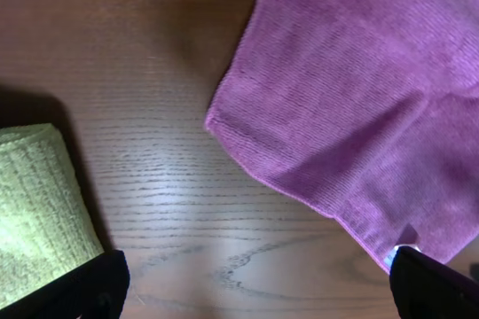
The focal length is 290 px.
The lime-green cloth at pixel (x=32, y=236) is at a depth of 17 centimetres.
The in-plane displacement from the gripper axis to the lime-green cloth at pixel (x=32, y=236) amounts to 13 centimetres left and 5 centimetres down.
